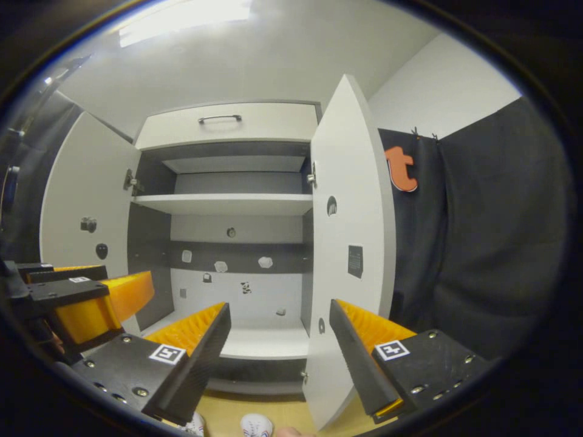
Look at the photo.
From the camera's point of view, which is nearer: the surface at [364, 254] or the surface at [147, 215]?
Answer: the surface at [364, 254]
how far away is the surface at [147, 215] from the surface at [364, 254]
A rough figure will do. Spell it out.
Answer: sixty-one centimetres
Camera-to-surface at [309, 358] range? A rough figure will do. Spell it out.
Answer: thirty-six centimetres
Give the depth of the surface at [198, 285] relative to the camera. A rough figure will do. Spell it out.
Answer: sixty-three centimetres
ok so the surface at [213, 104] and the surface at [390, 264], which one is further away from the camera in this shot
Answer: the surface at [213, 104]
